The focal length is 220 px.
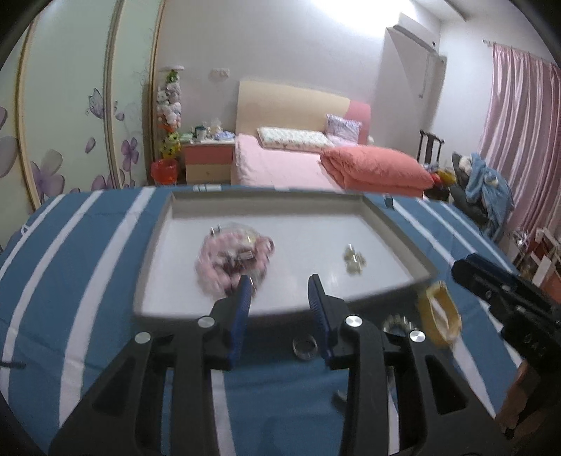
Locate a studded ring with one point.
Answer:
(396,324)

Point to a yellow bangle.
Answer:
[440,315]

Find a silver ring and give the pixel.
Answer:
[305, 347]

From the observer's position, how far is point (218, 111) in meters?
1.83

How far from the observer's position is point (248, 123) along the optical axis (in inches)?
75.29

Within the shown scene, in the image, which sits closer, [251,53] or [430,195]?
[251,53]

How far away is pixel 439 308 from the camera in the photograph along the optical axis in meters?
0.21

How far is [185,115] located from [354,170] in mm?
1682

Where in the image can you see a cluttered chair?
(483, 189)

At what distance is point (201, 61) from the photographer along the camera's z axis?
1.48 metres

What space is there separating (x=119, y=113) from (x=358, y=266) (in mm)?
1682

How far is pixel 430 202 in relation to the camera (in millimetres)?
516

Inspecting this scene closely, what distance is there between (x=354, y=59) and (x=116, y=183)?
2.57m

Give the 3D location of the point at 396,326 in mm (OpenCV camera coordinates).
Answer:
(121, 102, 187)

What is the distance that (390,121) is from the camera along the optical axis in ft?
7.34

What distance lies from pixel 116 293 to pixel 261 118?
82.03 inches

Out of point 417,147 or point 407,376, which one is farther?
point 417,147

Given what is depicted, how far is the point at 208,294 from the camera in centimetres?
19.5

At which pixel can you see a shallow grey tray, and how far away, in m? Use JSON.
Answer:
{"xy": [154, 245], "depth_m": 0.204}

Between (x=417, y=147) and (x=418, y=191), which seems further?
(x=417, y=147)

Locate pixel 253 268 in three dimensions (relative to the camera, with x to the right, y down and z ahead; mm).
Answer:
(-27, 40, 214)

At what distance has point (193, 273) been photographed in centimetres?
21.4
